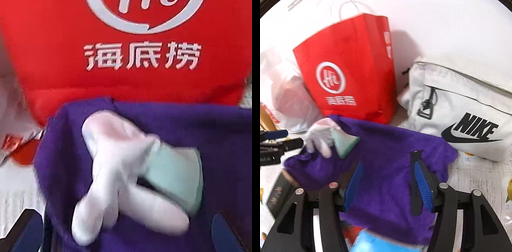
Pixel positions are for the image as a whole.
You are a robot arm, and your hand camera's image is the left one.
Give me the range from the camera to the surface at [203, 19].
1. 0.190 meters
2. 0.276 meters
1

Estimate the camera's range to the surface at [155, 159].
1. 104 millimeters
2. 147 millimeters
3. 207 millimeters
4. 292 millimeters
3

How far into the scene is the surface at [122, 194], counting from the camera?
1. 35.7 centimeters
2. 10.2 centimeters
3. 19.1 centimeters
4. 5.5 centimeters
3

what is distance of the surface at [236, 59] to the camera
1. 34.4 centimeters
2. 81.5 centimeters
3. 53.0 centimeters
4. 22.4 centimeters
4

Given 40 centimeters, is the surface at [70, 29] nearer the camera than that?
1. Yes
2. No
1

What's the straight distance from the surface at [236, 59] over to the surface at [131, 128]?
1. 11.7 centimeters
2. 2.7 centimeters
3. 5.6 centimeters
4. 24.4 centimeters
1

